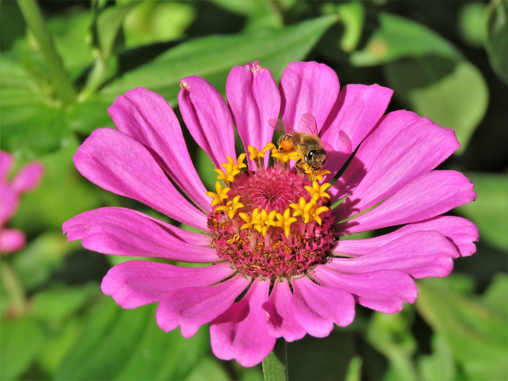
**Question:** Distance from camera to the pink zinnia flower at (273, 208): does it exceed 70 mm? (Y/N)
**Answer:** Y

**Question:** How far from the camera would you say the green leaf at (203, 65) is in millimeters?
**Answer:** 180 mm

**Question:** What's the camera's distance to the pink petal at (132, 237) in millimeters?
**Answer:** 140 mm

